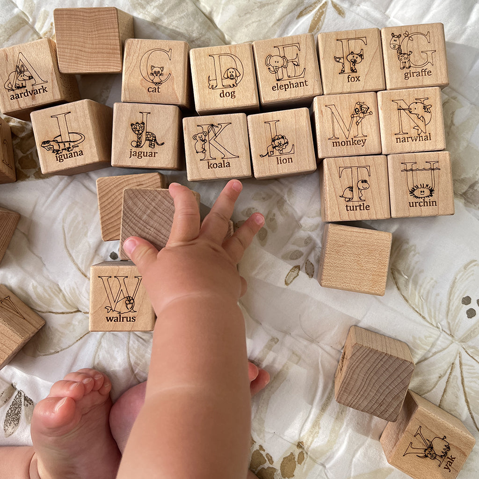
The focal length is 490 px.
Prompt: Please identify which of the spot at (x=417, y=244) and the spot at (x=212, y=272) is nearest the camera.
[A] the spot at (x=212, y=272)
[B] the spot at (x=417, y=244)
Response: A

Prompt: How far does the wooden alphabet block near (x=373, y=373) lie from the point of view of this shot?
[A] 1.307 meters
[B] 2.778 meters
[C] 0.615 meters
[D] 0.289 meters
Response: D

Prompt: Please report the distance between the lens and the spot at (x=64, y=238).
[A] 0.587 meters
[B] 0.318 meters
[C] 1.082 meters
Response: B

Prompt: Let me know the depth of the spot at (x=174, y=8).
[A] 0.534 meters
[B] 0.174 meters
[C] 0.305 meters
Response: C

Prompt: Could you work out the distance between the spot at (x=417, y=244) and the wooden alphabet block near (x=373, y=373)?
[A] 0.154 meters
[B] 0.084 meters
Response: B

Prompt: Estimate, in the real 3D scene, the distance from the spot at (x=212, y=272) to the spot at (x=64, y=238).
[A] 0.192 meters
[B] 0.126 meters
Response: B

